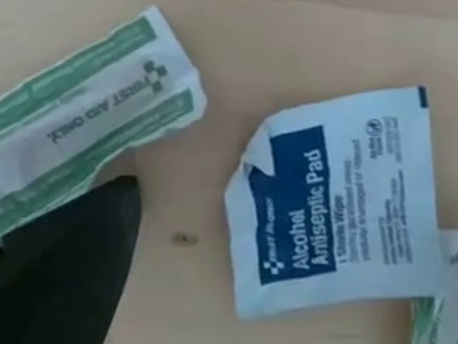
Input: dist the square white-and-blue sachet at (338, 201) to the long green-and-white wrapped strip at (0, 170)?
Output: 3in
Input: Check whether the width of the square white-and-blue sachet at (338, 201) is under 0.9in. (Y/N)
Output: N
